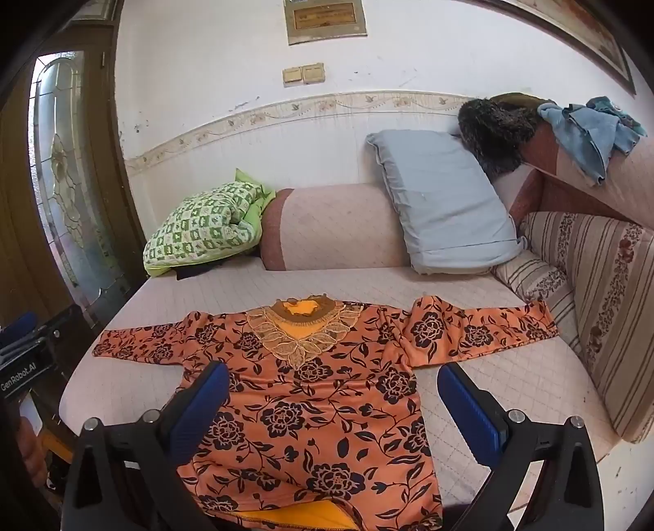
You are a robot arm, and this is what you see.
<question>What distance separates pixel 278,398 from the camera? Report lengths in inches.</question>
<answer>Approximately 16.1 in</answer>
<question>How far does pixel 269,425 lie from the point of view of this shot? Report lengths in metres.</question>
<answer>Approximately 0.366 m</answer>
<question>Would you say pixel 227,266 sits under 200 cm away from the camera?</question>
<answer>Yep</answer>
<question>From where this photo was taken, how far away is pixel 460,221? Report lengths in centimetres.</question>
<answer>Approximately 64.5 cm</answer>
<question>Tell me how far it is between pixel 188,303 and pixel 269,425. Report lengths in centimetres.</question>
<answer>Approximately 52.6 cm</answer>
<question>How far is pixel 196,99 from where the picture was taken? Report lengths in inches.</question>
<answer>Approximately 33.4 in</answer>
